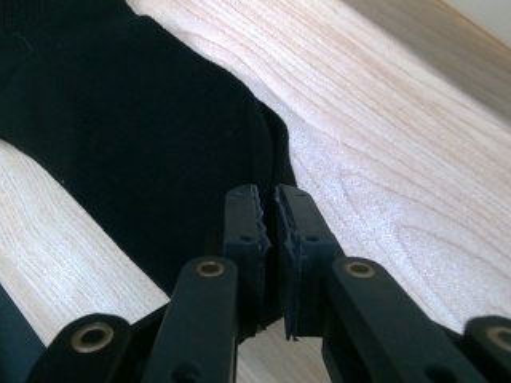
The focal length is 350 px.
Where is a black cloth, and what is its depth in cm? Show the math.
Location: (146, 128)
Endpoints: (54, 177), (173, 36)
Size in pixels = √((173 − 54)² + (177 − 36)²) = 185 px
True size ≈ 8.0 cm
Distance from the camera = focal length × true size / size in pixels = 350 × 8.0 / 185 = 15.1 cm
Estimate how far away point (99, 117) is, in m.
0.15
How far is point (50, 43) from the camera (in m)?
0.16
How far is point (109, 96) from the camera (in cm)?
15.3
